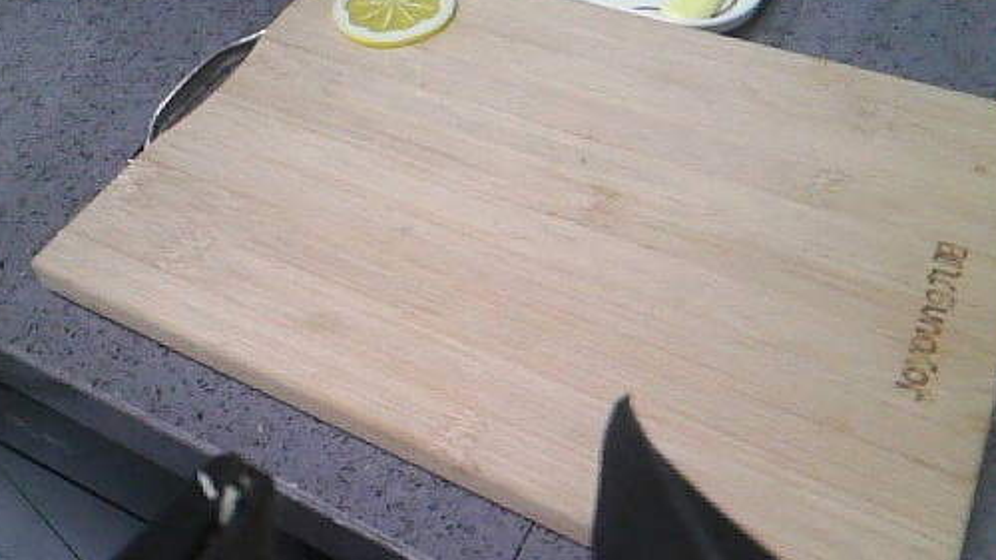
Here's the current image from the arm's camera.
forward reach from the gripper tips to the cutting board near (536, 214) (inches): 10.2
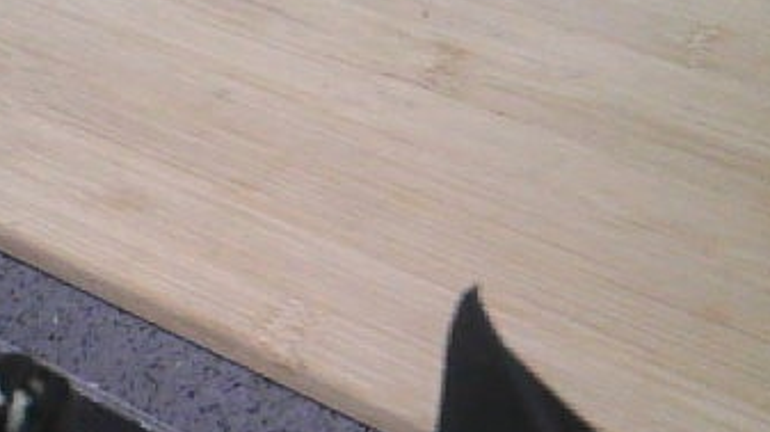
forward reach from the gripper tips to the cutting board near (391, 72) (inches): 10.3
